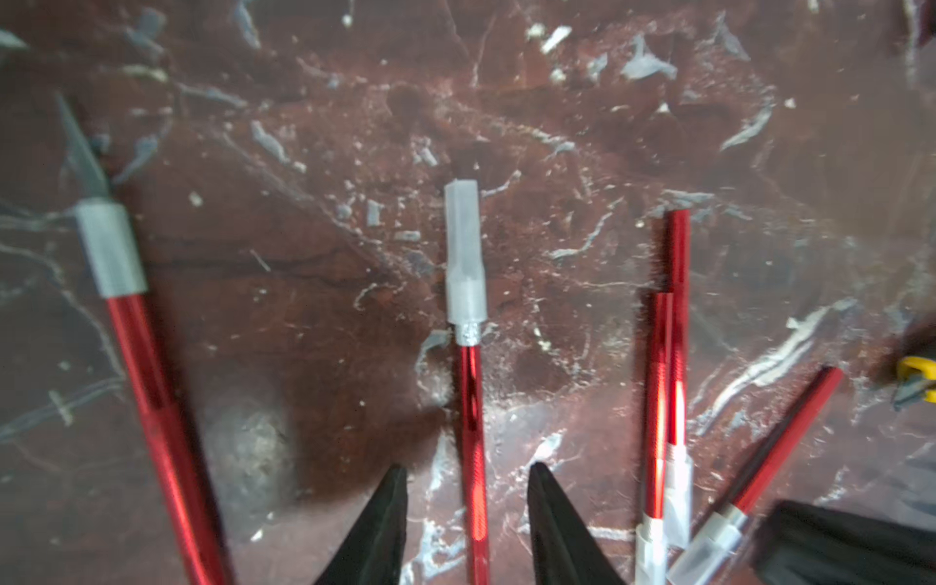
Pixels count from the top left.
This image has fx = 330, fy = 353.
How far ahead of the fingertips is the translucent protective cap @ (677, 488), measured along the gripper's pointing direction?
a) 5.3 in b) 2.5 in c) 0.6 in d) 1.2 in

d

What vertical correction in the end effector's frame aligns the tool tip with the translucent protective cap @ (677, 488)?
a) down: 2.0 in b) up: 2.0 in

a

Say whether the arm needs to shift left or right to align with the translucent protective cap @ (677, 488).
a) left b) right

b

